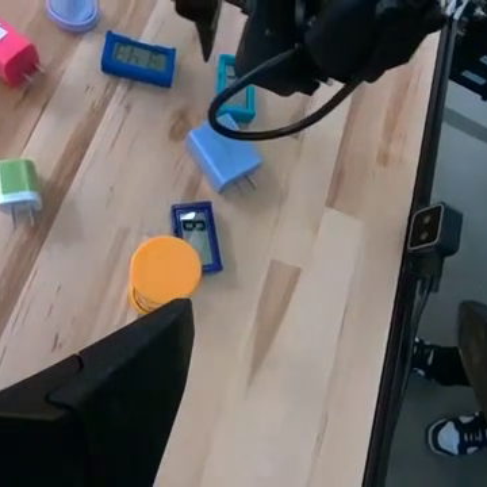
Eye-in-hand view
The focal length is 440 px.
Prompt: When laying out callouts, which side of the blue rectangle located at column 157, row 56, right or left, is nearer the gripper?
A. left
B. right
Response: B

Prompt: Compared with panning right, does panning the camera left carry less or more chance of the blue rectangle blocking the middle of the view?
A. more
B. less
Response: A

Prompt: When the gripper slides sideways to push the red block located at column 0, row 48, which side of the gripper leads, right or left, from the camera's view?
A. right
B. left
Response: B

